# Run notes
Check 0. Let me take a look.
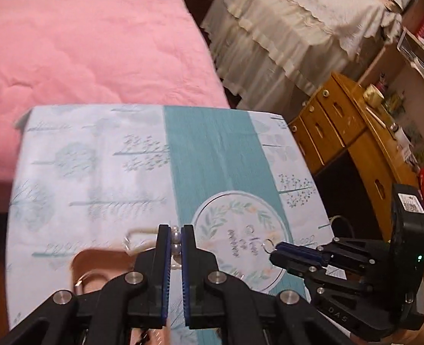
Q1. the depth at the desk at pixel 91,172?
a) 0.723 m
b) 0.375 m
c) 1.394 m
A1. b) 0.375 m

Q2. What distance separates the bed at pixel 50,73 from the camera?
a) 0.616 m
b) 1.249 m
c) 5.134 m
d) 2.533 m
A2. a) 0.616 m

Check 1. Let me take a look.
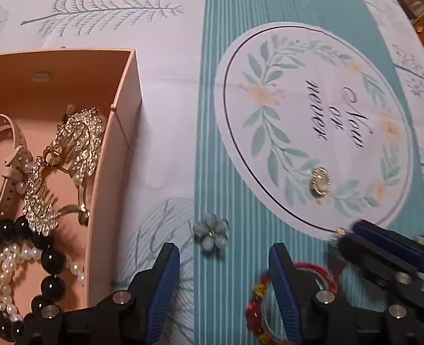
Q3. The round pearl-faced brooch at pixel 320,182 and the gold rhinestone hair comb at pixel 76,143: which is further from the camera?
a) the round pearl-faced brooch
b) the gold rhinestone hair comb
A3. a) the round pearl-faced brooch

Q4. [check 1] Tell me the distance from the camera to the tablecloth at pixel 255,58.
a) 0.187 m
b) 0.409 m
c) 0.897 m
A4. a) 0.187 m

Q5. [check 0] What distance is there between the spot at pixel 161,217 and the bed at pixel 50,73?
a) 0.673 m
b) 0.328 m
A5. a) 0.673 m

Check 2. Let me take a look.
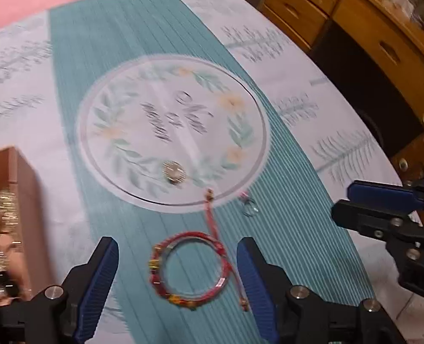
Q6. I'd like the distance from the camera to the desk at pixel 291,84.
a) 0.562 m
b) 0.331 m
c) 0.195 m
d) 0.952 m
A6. b) 0.331 m

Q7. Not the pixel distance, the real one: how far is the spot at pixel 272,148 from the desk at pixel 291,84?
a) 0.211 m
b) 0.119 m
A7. b) 0.119 m

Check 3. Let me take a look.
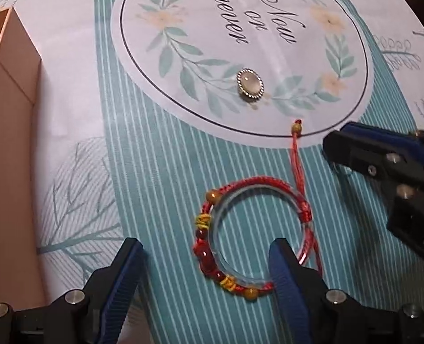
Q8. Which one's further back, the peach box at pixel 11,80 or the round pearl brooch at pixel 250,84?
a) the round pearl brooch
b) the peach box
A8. a) the round pearl brooch

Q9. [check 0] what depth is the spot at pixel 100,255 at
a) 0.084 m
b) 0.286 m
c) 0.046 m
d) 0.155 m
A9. b) 0.286 m

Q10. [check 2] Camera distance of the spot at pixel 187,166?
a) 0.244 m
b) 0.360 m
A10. a) 0.244 m

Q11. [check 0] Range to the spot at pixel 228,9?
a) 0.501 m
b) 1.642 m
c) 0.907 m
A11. b) 1.642 m

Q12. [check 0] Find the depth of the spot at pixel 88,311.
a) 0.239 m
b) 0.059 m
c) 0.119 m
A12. b) 0.059 m

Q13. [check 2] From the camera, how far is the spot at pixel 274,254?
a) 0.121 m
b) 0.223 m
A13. b) 0.223 m

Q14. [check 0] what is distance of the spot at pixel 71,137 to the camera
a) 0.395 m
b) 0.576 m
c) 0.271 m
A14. a) 0.395 m

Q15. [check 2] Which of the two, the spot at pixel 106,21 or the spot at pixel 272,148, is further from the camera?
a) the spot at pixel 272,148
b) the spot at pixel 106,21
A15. b) the spot at pixel 106,21

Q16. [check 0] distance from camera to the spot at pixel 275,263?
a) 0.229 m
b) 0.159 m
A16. a) 0.229 m

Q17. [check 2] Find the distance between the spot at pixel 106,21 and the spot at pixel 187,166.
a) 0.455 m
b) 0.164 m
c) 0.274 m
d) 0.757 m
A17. c) 0.274 m

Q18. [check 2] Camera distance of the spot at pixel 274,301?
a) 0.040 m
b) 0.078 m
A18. b) 0.078 m

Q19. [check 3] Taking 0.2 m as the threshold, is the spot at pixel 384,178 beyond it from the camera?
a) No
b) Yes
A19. a) No

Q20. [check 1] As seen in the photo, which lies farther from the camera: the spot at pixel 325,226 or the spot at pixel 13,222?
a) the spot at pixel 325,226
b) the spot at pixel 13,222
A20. a) the spot at pixel 325,226

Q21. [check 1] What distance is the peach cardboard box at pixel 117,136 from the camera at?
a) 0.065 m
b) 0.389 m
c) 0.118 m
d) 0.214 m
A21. c) 0.118 m

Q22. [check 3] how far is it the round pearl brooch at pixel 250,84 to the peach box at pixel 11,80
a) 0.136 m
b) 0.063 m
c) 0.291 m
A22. a) 0.136 m

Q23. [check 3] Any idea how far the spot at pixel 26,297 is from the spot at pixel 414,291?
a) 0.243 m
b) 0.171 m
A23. a) 0.243 m

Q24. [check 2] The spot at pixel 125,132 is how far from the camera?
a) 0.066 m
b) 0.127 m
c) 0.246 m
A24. c) 0.246 m

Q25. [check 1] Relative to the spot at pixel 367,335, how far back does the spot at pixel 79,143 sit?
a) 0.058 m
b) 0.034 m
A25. a) 0.058 m

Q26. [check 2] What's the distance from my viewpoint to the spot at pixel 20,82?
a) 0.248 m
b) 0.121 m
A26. a) 0.248 m

